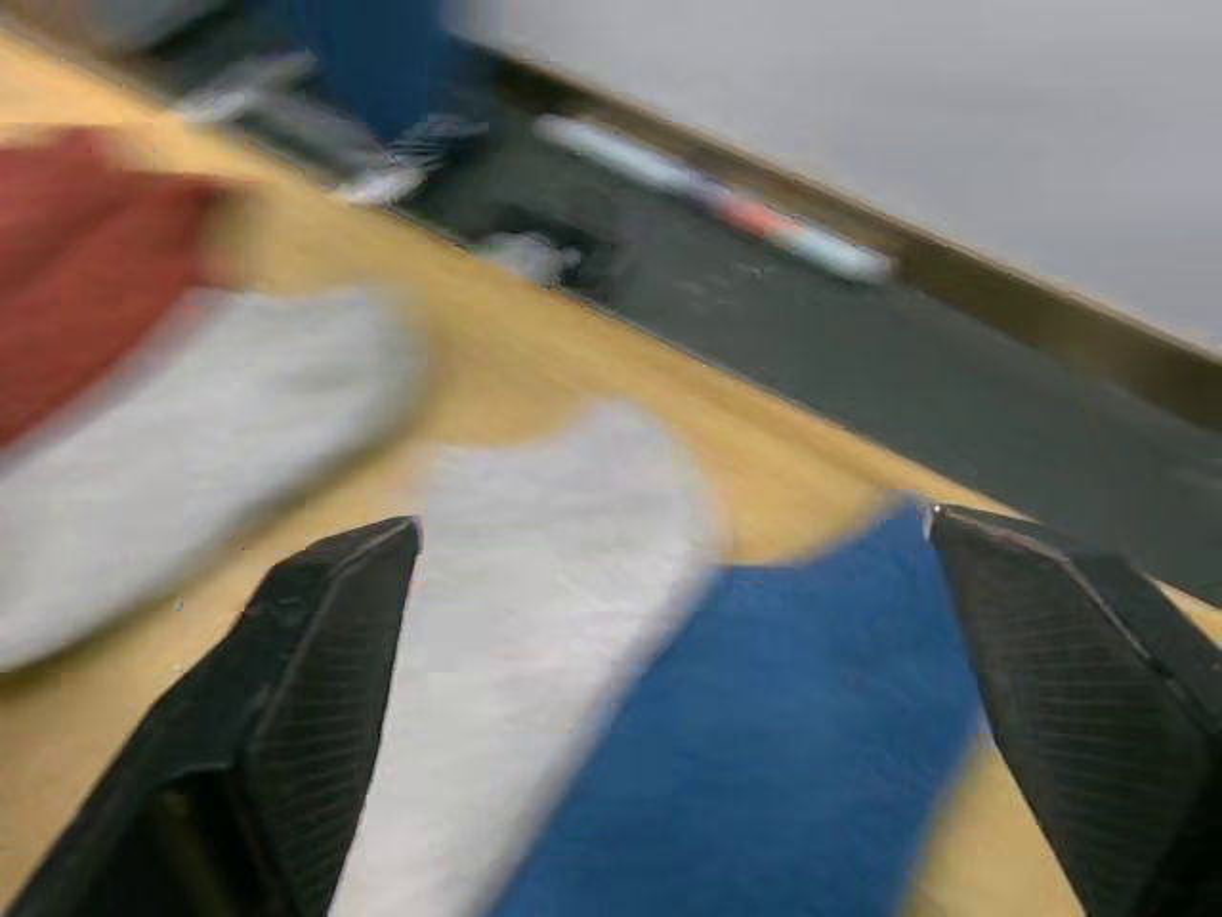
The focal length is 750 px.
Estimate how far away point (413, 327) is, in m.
0.253
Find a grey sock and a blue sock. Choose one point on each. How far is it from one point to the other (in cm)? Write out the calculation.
Grey sock: pixel (514, 633), depth ~ 19.4 cm
Blue sock: pixel (766, 746), depth ~ 17.1 cm
Gap in the image plane ~ 6.4 cm
Depth gap = 19.4 - 17.1 = 2.3 cm
Straight-line distance = sqrt(gap in the image plane**2 + depth gap**2) = sqrt(6.4**2 + 2.3**2) = 6.8 cm
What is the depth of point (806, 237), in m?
1.077
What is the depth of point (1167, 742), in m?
0.061
